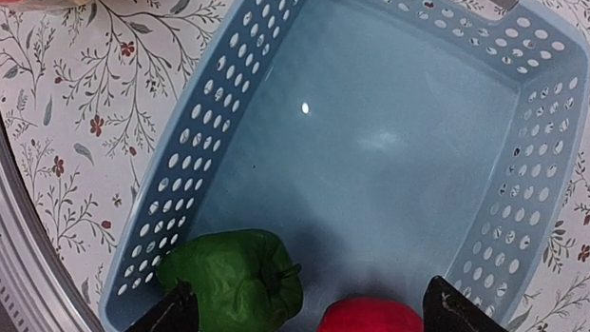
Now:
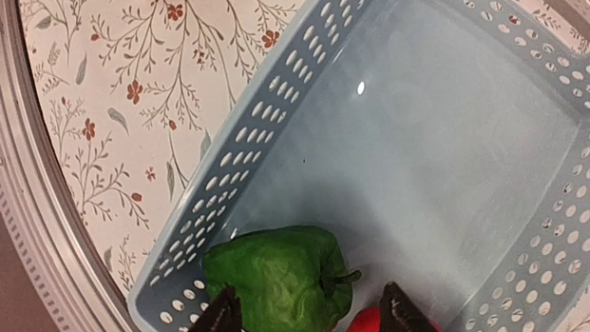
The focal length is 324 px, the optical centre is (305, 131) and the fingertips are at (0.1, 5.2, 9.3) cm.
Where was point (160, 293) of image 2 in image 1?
[132, 305]
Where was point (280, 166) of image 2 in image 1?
[233, 174]
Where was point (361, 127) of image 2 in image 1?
[303, 128]
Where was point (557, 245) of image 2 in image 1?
[515, 205]
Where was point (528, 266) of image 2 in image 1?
[492, 233]
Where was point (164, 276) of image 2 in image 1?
[133, 286]
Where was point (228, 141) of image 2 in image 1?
[171, 141]
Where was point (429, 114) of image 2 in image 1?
[368, 108]
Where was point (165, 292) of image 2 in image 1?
[136, 305]
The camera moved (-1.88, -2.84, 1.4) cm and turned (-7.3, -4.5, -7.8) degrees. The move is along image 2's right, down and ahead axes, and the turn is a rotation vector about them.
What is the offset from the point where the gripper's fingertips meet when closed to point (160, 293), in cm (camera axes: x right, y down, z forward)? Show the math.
Same point in image 1: (132, 305)
Lens distortion: large, but it has little effect on this depth
Without the rotation = (132, 305) rotated by (7.3, 4.5, 7.8) degrees = (154, 229)
Disparity in y = 229 − 293 = -64 px
Pixels from centre = 229 − 131 = 98 px
Depth = (focal length × move down − pixels from centre × move ahead) / disparity = (324 × (-2.84) − 98 × 1.4) / (-64) = (-920.16 − 137.2) / (-64) = -1057.36 / (-64) = 16.5 cm
Right of the camera ≈ -8.7 cm
Down from the camera ≈ 9.7 cm
Offset = (right, down, depth) − fingertips = (-8.7, 9.7, 16.5) − (0.1, 5.2, 9.3) = (-8.8, 4.5, 7.2) cm
Between the fingers? no
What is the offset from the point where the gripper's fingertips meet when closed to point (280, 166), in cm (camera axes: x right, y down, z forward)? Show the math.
Same point in image 1: (233, 174)
Lens distortion: small
Without the rotation = (233, 174) rotated by (7.3, 4.5, 7.8) degrees = (257, 124)
Disparity in y = 124 − 166 = -42 px
Pixels from centre = 124 − 131 = -7 px
Depth = (focal length × move down − pixels from centre × move ahead) / disparity = (324 × (-2.84) − (-7) × 1.4) / (-42) = (-920.16 − (-9.8)) / (-42) = -910.36 / (-42) = 21.7 cm
Right of the camera = (x − centre x) × depth / focal length = (280 − 305) × 21.7 / 324 = -1.7 cm
Down from the camera = (y − centre y) × depth / focal length = (166 − 131) × 21.7 / 324 = 2.3 cm
Offset = (right, down, depth) − fingertips = (-1.7, 2.3, 21.7) − (0.1, 5.2, 9.3) = (-1.8, -2.9, 12.4) cm
Between the fingers? no
